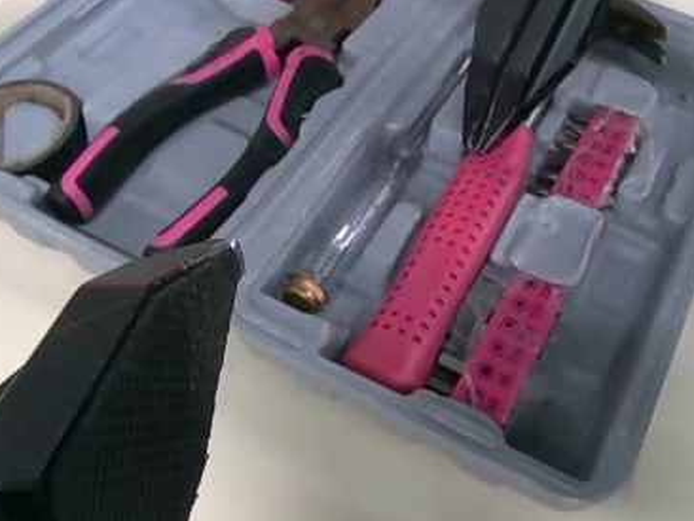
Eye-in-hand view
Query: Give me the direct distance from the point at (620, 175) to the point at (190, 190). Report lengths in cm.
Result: 14 centimetres
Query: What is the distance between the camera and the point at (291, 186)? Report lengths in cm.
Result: Maybe 24 centimetres.
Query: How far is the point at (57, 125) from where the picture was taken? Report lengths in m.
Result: Maybe 0.26 metres.
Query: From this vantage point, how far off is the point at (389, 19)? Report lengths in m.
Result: 0.29 metres.
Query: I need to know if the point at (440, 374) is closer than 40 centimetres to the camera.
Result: yep
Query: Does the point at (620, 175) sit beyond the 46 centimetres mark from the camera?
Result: nope
